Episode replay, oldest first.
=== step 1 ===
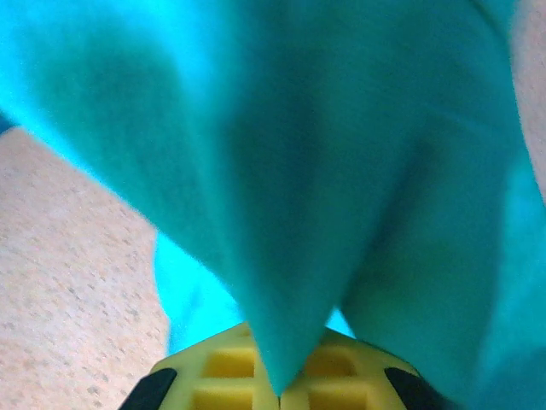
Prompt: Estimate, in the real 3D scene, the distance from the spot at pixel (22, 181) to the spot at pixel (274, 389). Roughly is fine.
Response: 17 inches

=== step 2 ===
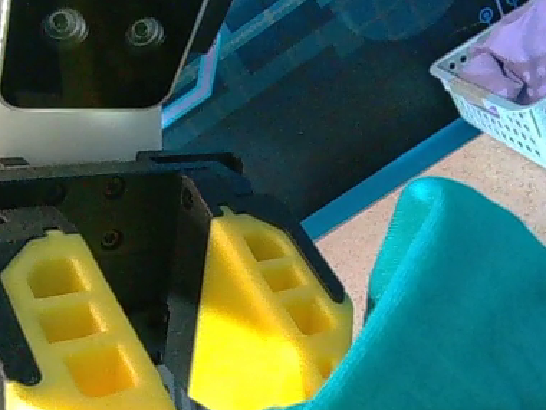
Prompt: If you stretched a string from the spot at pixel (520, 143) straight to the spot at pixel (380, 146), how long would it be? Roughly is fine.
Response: 8 inches

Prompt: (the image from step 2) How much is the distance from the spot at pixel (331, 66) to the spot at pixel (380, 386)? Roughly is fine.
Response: 25 inches

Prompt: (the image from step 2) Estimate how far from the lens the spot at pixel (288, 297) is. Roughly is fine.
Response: 5 inches

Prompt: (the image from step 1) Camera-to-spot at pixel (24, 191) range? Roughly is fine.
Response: 14 inches

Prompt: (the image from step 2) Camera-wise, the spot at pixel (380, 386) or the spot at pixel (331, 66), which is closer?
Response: the spot at pixel (380, 386)

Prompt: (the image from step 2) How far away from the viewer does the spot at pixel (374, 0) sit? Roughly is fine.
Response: 26 inches

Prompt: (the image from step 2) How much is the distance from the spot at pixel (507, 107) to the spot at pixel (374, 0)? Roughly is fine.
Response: 9 inches

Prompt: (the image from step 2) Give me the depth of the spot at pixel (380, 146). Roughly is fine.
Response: 29 inches

